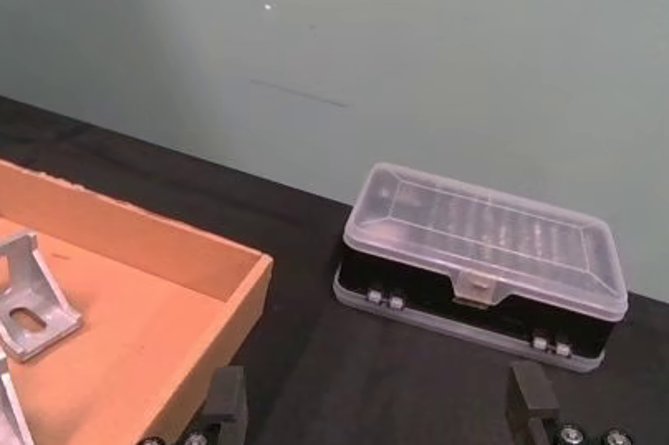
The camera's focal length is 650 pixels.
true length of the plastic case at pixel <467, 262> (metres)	0.154
